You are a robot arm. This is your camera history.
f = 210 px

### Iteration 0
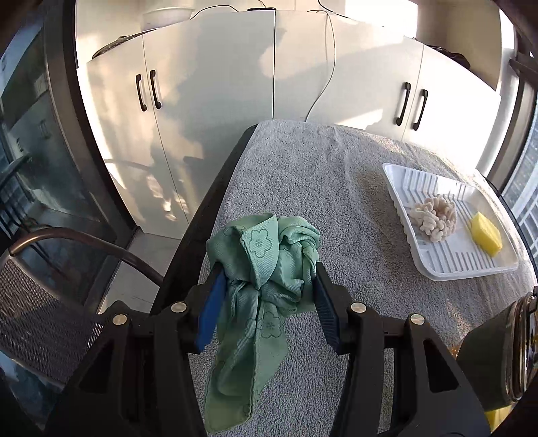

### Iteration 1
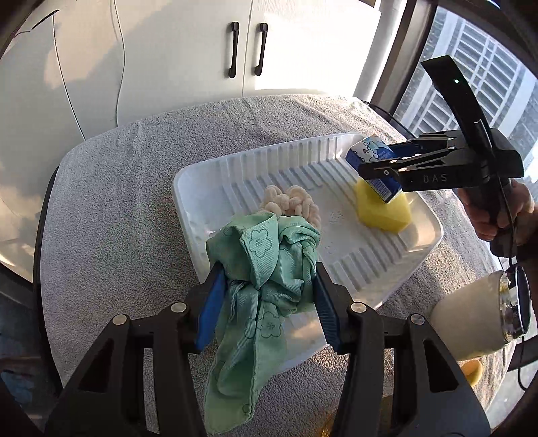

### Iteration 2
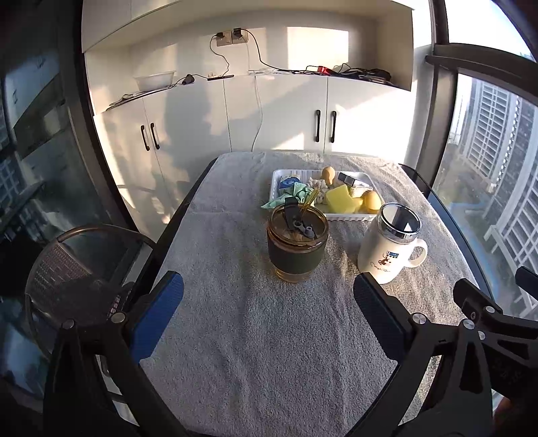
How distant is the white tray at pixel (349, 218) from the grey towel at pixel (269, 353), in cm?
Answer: 32.2 cm.
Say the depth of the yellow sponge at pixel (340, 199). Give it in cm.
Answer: 43.9 cm.
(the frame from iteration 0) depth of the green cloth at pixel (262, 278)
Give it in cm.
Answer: 10.2 cm.
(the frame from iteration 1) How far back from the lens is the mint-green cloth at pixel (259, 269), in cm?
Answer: 10.0 cm.
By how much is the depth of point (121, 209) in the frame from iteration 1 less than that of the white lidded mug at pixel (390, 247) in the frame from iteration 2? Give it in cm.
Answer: 7.2 cm.
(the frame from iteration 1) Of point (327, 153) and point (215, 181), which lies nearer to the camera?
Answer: Point (215, 181).
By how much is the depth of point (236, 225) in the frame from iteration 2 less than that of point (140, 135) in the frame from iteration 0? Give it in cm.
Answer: 15.7 cm.
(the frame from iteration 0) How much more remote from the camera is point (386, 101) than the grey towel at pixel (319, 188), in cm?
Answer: 14.9 cm.
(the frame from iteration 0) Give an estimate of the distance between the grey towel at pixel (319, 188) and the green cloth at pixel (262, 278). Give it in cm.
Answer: 20.0 cm.
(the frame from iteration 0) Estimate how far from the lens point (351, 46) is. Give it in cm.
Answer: 34.2 cm.
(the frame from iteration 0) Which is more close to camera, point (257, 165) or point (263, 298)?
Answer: Point (263, 298).
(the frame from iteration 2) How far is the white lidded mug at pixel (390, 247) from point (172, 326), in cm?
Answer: 35.7 cm.
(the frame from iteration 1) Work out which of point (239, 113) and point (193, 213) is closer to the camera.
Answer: Point (193, 213).
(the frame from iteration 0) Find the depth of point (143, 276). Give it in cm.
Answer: 91.1 cm.
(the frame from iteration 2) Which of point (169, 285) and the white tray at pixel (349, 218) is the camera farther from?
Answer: The white tray at pixel (349, 218).
